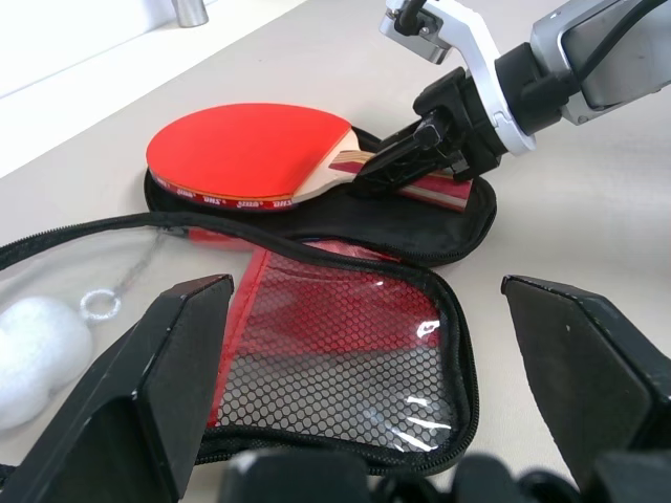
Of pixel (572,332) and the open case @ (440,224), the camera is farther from the open case @ (440,224).
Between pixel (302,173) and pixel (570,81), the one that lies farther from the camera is pixel (302,173).
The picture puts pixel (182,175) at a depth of 29 cm.
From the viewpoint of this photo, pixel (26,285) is 26 cm away.
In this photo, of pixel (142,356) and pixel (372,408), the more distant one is pixel (372,408).
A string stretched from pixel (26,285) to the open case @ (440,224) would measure 27 cm.
